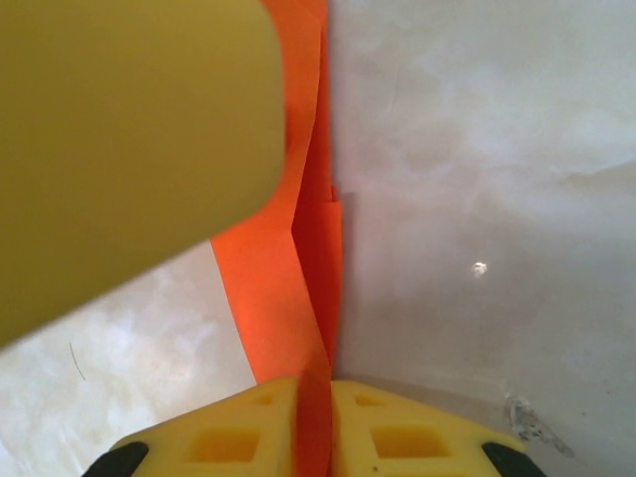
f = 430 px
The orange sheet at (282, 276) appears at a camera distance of 10.1 cm.
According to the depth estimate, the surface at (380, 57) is 9.7 cm from the camera.
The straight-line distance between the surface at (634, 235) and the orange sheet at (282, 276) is 6.9 cm.
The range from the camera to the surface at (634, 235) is 7.3 cm.
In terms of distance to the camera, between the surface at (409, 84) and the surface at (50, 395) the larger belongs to the surface at (50, 395).
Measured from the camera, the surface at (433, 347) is 8.7 cm away.
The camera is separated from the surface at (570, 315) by 7.6 cm.
